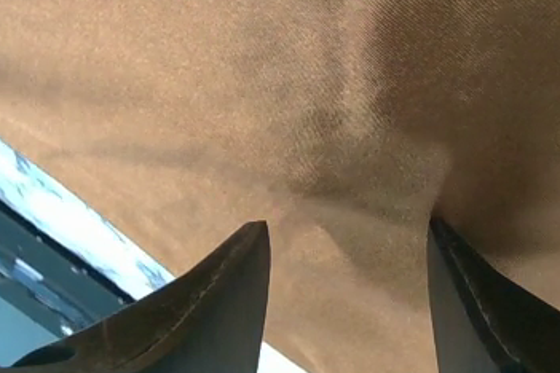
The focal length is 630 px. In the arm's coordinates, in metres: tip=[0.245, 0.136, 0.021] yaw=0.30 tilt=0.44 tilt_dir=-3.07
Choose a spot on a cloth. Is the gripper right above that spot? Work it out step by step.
Cloth: at (554, 8)
Where the gripper would land: (361, 214)
Error right in the picture ≈ 0.035 m
Error up in the picture ≈ 0.067 m
Picture right, in the arm's axes = (cos(yaw), sin(yaw)) = (cos(0.30), sin(0.30)) = (0.955, 0.296)
Picture up, in the arm's axes = (-sin(yaw), cos(yaw)) = (-0.296, 0.955)
Move = error right × picture right + error up × picture up = 0.035 × (0.955, 0.296) + 0.067 × (-0.296, 0.955) = (0.014, 0.074) m
Goal = tip + move = (0.245, 0.136) + (0.014, 0.074) = (0.259, 0.210) m
Distance to move = √(0.014² + 0.074²) = 0.075 m
Lined up (within 0.02 m)? 0.075 ≥ 0.02, so no
